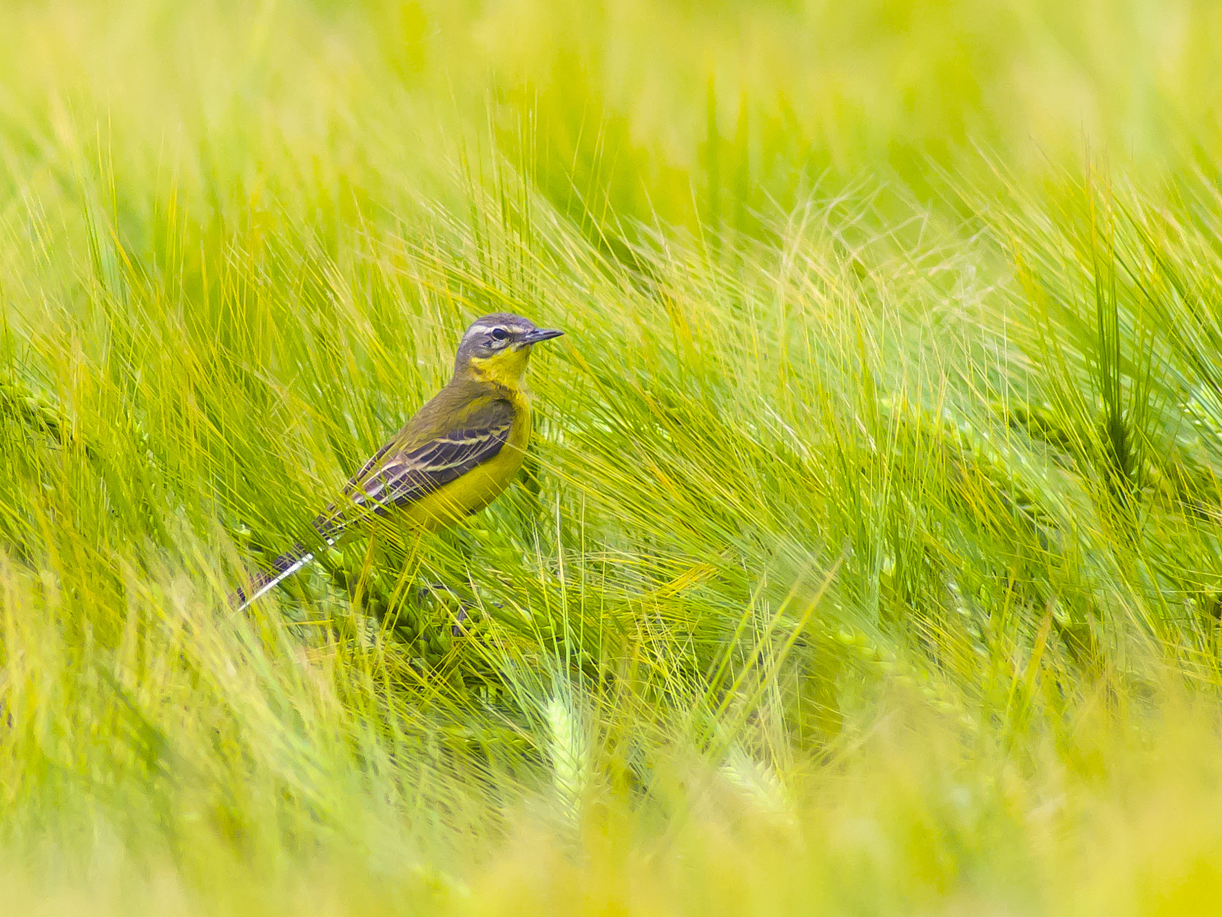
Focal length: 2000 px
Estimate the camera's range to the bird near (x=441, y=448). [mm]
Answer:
428 millimetres from the camera.
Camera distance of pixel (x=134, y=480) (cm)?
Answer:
Roughly 37.7 centimetres.
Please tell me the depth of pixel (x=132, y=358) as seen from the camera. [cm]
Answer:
Around 39.8 centimetres.
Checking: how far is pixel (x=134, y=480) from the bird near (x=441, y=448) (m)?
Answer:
0.076 metres
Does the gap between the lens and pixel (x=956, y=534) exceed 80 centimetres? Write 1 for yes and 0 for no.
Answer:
0
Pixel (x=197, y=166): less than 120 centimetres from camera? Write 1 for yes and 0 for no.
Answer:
1
